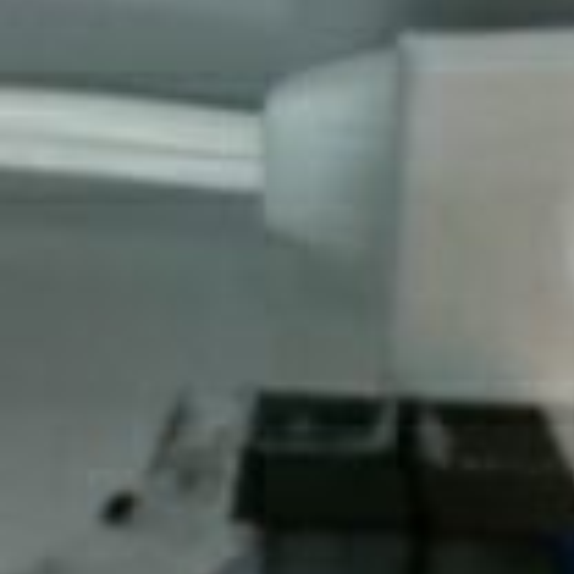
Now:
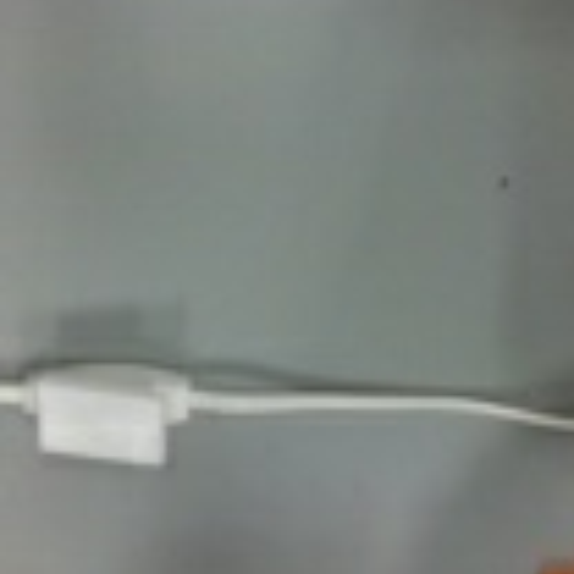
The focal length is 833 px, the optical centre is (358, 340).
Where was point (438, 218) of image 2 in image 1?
out of view
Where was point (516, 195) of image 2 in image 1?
out of view
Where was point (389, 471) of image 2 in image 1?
out of view
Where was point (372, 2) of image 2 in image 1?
out of view
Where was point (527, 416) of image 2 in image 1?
out of view
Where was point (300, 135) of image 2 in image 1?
out of view
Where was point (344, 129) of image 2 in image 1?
out of view
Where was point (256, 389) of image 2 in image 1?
out of view
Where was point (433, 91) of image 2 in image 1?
out of view
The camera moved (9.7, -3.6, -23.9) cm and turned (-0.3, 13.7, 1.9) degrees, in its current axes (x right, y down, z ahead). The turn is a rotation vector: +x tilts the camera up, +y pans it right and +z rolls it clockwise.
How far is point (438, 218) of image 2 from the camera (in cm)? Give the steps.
Same point in image 1: out of view, so can't triangulate
Estimated depth ≈ 31.3 cm
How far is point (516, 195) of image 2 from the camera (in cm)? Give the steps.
Same point in image 1: out of view, so can't triangulate
Estimated depth ≈ 31.4 cm
